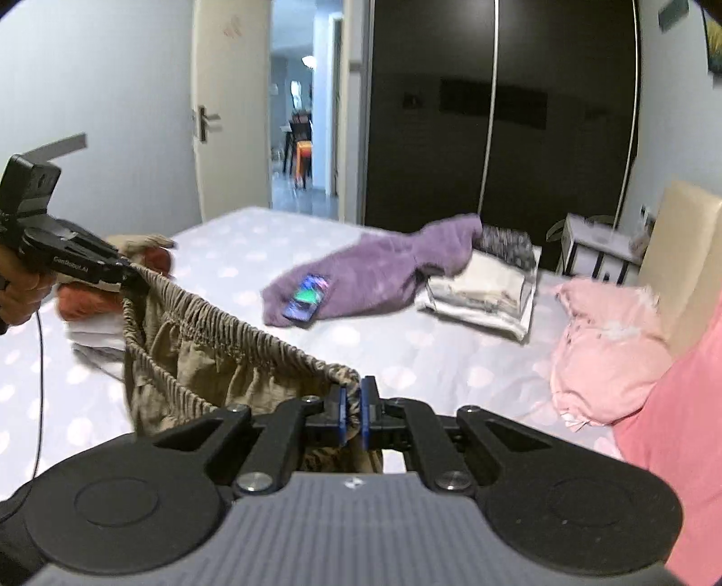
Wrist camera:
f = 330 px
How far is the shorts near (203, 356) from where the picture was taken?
17.2 cm

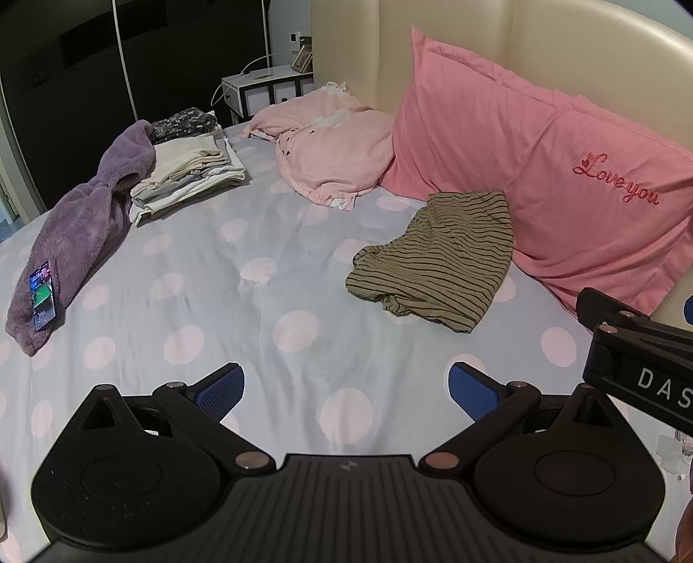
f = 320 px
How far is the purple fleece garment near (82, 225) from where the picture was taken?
54.8 cm

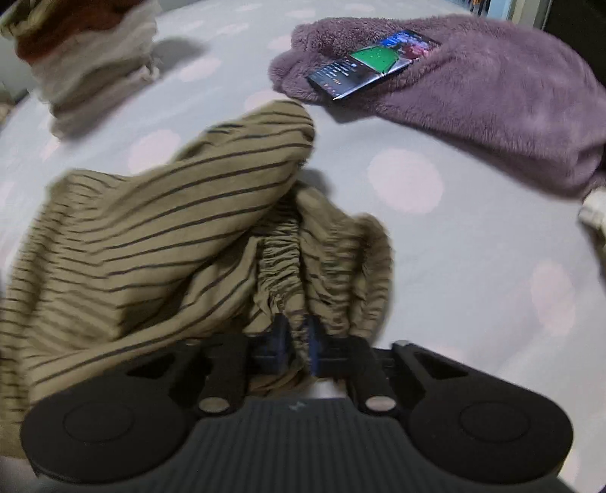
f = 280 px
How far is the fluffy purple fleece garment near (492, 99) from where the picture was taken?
22.3 cm

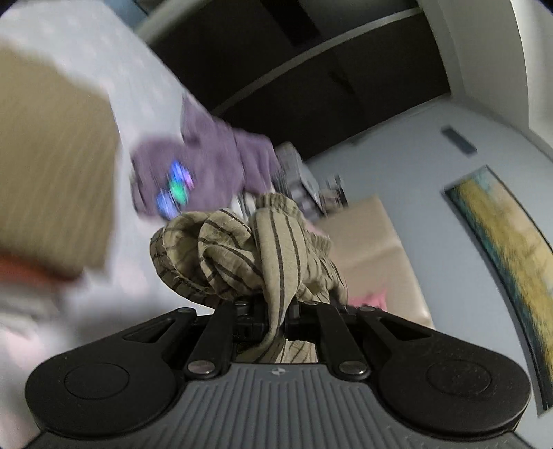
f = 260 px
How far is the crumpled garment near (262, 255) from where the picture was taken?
11.3 cm

